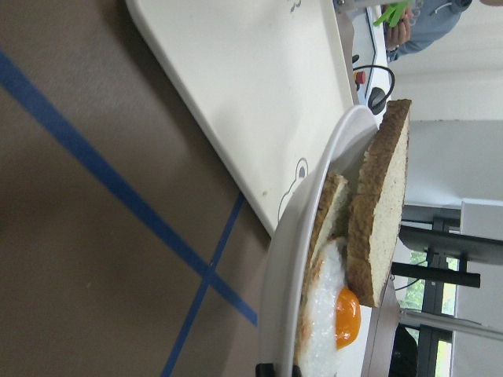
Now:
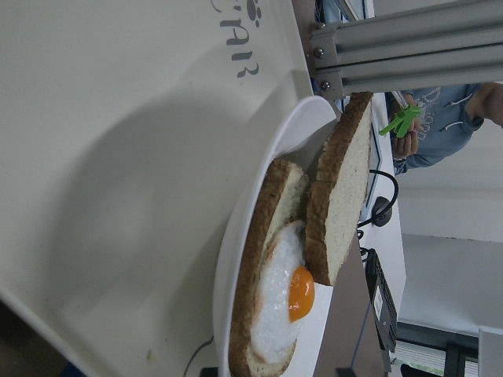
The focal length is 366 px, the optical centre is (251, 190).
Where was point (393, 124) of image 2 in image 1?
[386, 14]
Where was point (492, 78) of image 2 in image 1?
out of view
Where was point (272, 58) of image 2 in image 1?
out of view
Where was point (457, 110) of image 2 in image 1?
out of view
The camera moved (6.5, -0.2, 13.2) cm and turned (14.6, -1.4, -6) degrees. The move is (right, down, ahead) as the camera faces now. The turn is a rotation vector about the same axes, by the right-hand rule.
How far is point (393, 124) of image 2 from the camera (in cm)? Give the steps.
Match in image 1: (386, 14)
Lens distortion: small
With the camera's turn undone = (386, 14) rotated by (-14.6, 1.4, 6) degrees = (397, 131)
Shift in y = 131 - 124 = 7 px, too small to triangulate
Depth ~ 103.4 cm
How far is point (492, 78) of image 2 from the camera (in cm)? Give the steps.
Match in image 1: out of view, so can't triangulate
Depth ~ 29.0 cm
